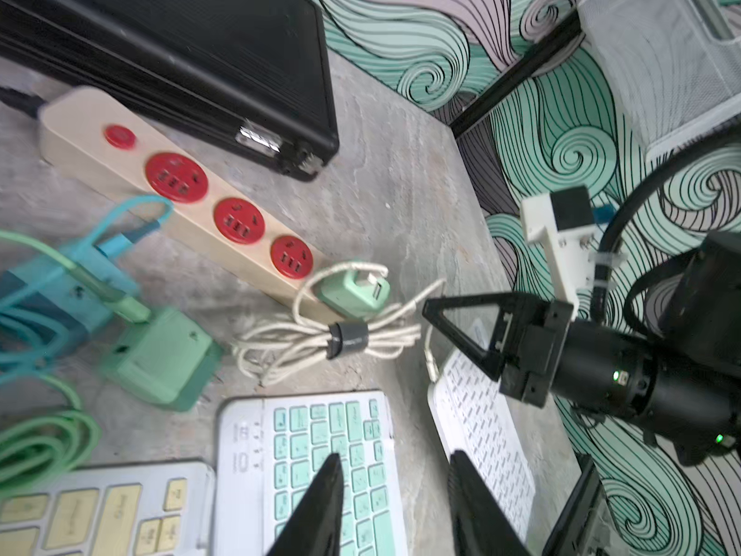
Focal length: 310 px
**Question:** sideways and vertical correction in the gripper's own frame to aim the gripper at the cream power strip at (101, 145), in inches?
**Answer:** left: 7.0, up: 2.9

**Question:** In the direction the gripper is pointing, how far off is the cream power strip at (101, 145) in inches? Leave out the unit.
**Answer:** 5.6

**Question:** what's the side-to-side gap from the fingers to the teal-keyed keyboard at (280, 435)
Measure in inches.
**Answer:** left: 3.3

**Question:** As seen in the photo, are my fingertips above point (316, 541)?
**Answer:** yes

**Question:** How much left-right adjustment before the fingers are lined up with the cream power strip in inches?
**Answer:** left: 7.0

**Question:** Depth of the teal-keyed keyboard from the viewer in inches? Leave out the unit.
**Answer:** 8.8

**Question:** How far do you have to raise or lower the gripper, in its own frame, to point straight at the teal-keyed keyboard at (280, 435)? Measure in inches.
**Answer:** down: 4.1

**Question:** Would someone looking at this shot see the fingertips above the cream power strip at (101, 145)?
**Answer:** no

